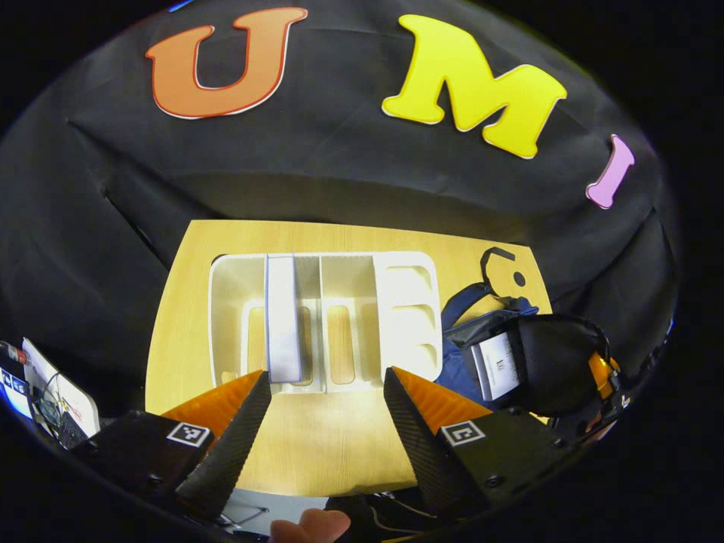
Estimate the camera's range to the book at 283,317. 10.0 inches
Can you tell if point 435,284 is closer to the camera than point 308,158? Yep
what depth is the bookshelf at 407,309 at 14.2 inches
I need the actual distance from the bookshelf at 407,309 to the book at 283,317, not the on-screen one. 7.5 inches
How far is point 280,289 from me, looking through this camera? 10.6 inches
